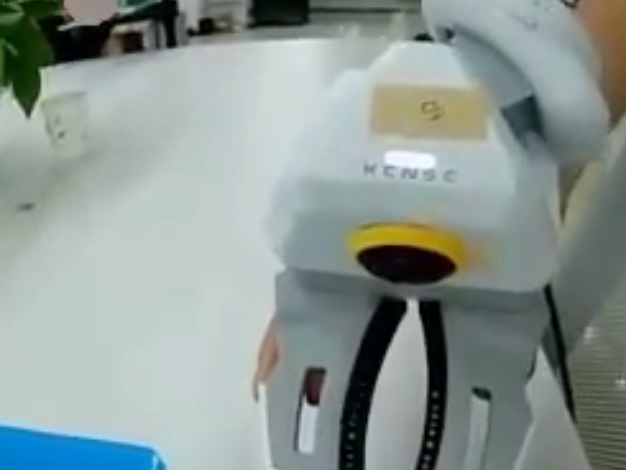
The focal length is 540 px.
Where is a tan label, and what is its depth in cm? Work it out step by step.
Location: (453, 113)
Edges: (371, 107), (485, 115)
Apparent size = √((485 − 371)² + (115 − 107)²) = 114 px
Physical size ≈ 2.7 cm
Depth = focal length × physical size ÷ apparent size = 540 × 2.7 ÷ 114 = 12.8 cm
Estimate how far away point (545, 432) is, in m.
0.267
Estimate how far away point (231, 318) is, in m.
0.354
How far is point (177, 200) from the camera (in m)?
0.522
